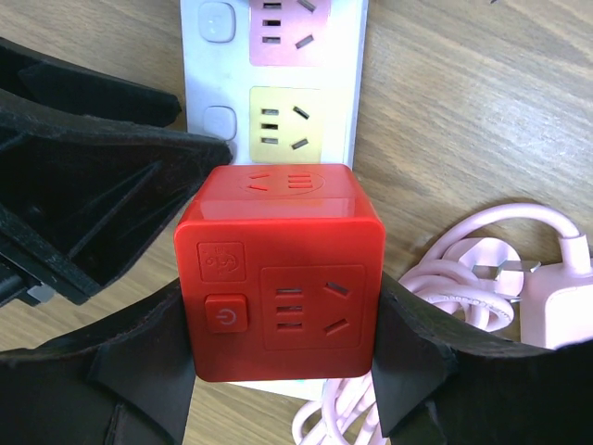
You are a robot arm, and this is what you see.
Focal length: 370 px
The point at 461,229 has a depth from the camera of 18.6 cm.
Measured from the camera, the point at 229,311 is 10.8 cm away.
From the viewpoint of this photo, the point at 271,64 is 15.6 cm away.
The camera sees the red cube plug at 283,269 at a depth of 10.5 cm.
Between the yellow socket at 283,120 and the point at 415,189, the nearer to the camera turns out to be the yellow socket at 283,120.
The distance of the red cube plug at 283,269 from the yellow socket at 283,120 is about 8.2 cm.
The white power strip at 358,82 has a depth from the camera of 16.3 cm.
